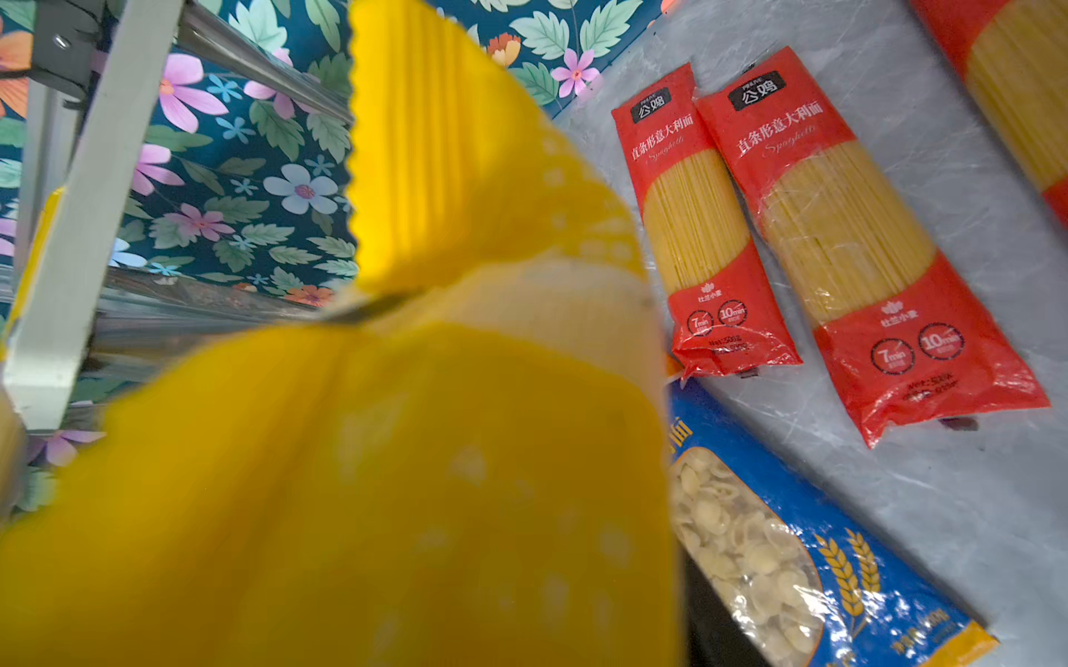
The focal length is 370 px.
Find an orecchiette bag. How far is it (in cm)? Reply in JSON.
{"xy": [825, 598], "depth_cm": 22.9}
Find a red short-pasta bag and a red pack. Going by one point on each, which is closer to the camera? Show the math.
Red short-pasta bag: pixel (732, 337), depth ≈ 29.2 cm
Red pack: pixel (921, 359), depth ≈ 22.5 cm
Depths: 22.5 < 29.2
Closer to the camera: red pack
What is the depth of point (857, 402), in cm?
24.4
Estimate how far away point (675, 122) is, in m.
0.36
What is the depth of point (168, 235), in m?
0.54
